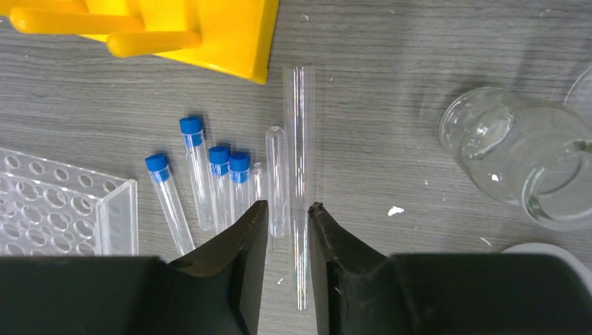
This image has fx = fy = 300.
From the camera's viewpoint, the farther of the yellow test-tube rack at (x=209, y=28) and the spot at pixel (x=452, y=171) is the spot at pixel (x=452, y=171).
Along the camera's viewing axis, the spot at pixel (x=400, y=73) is 6.6 inches out.
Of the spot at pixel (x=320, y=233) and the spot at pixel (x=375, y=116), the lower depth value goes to the spot at pixel (x=320, y=233).
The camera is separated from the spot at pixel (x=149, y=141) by 8.1 inches.
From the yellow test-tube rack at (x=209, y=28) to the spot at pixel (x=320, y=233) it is 4.8 inches.
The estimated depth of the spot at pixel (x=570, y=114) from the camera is 4.6 inches.
